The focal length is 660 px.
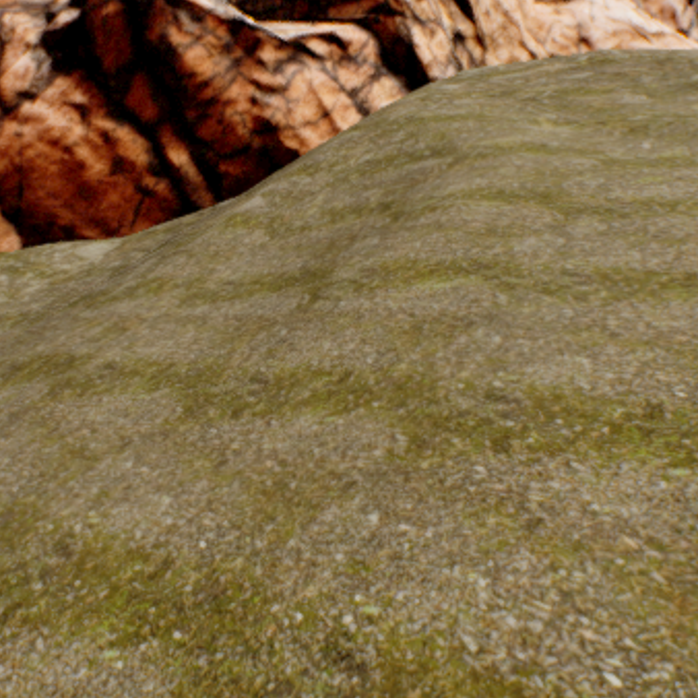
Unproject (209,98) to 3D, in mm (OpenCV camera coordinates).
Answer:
(-4867, -8726, 21720)

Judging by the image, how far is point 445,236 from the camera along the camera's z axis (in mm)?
10870

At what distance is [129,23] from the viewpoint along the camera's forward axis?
68.9ft

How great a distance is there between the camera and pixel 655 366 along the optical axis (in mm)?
6645

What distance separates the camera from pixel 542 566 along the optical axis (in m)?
4.59

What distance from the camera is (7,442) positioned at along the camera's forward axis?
27.4 feet

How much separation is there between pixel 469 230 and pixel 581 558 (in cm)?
708

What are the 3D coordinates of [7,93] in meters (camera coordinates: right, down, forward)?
(-12.26, -9.15, 21.46)

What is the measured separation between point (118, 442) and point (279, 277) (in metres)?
4.90

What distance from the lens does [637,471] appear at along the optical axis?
536 centimetres

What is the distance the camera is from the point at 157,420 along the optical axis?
7.84 metres

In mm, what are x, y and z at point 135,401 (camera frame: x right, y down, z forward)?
(-2846, 677, 8499)

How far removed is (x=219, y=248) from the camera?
1420 centimetres

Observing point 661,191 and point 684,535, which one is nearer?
point 684,535

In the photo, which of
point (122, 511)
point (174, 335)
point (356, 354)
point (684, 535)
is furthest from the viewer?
point (174, 335)

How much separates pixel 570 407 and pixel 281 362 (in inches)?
142

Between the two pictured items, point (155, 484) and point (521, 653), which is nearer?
point (521, 653)

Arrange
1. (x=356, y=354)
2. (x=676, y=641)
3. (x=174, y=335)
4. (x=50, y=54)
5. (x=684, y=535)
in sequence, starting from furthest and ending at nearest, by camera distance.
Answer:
(x=50, y=54) → (x=174, y=335) → (x=356, y=354) → (x=684, y=535) → (x=676, y=641)

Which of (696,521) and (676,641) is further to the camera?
(696,521)

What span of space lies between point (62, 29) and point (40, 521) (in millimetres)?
20898

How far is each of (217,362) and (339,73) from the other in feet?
56.4

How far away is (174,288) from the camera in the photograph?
1281 centimetres

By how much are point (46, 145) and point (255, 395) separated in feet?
60.8
